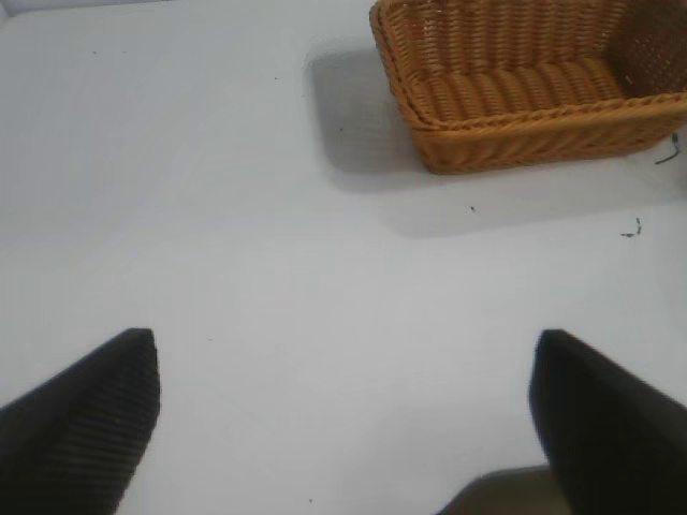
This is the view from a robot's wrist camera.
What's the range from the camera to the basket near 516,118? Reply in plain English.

The depth at the basket near 516,118 is 14.7 inches.

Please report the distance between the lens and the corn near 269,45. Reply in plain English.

The camera can't see the corn from here.

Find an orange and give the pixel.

I don't see any orange in this image.

